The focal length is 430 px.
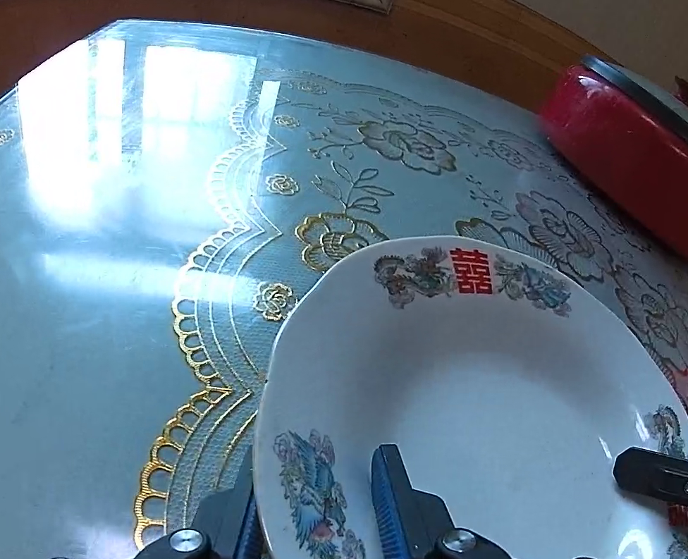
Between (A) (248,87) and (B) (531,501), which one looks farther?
(A) (248,87)

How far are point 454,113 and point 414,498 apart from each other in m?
0.46

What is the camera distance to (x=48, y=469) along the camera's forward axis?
4.15 inches

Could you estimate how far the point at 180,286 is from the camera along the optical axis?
0.576ft

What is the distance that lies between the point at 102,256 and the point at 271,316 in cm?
8.4

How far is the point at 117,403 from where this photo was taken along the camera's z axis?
13.0 centimetres

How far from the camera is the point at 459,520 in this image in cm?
12.6

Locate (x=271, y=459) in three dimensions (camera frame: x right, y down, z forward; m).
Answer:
(-0.017, 0.043, 0.095)

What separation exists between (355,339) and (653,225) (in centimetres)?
45.9

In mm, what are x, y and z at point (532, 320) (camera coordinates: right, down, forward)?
(87, 16, 185)

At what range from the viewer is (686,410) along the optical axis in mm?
229

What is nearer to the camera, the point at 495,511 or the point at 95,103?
the point at 495,511

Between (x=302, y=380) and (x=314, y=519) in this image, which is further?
(x=302, y=380)

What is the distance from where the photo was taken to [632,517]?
135mm

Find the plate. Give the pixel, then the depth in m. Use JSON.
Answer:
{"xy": [493, 416], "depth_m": 0.160}

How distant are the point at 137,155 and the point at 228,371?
0.16 meters

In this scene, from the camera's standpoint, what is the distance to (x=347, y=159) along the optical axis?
0.972 feet

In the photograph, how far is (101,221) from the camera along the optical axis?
19.1cm
